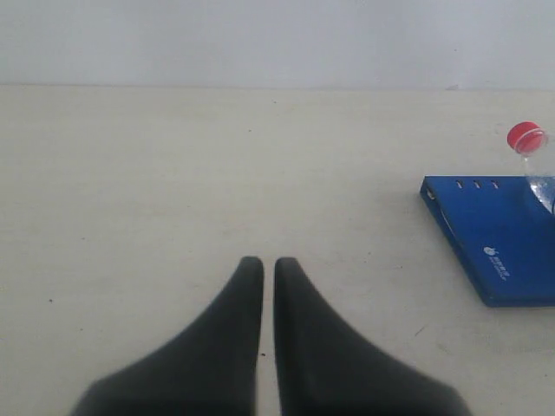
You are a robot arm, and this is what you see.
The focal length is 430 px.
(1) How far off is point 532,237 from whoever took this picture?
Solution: I'd say 15.2 inches.
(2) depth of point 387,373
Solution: Depth: 2.4 inches.
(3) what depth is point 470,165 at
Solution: That's 20.4 inches.
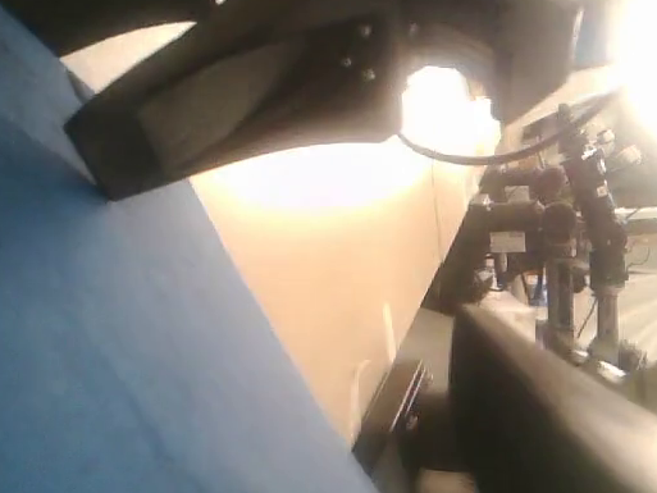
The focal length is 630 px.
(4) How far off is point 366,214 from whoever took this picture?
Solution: I'd say 20.3 inches.
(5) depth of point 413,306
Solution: Depth: 25.0 inches.
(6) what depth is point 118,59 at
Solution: That's 8.9 inches.
